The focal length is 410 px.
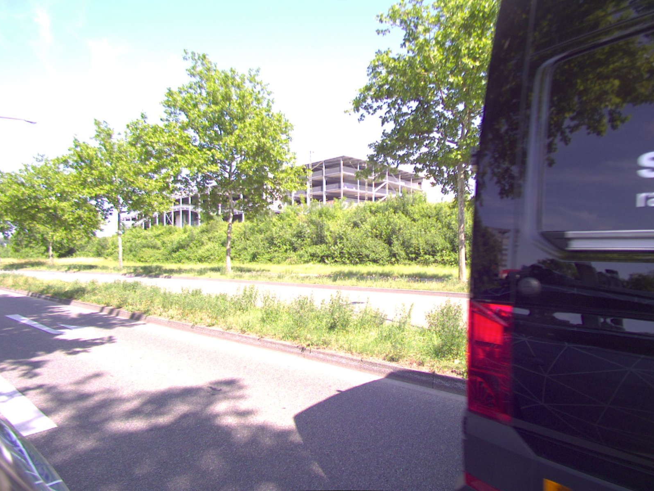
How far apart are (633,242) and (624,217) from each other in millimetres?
114

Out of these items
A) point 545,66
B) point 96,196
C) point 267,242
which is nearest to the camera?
point 545,66

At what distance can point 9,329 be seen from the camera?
28.6ft

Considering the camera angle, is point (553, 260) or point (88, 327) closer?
point (553, 260)

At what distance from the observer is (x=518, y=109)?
1.44 metres

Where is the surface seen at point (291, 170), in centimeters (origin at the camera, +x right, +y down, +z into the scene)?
(-205, -423, 2388)

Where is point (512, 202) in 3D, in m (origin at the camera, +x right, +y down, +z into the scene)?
(0.67, -0.15, 1.44)

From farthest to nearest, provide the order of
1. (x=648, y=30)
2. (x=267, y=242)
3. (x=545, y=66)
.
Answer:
(x=267, y=242), (x=545, y=66), (x=648, y=30)

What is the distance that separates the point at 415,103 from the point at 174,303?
880cm

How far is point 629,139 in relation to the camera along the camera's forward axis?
123cm

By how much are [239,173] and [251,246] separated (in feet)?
65.8

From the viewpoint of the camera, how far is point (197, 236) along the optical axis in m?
55.4

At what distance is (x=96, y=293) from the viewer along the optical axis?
44.0 ft

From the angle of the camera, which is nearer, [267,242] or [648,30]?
[648,30]

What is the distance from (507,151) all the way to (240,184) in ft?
76.9

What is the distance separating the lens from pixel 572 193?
129cm

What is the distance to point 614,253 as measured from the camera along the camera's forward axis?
120 cm

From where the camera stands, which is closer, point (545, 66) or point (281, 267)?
point (545, 66)

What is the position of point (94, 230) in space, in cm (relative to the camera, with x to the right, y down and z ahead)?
(-2571, -165, 4631)

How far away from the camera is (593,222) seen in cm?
127

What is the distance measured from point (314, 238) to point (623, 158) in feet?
124

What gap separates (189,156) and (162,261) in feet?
111

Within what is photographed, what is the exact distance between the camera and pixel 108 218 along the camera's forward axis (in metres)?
37.8
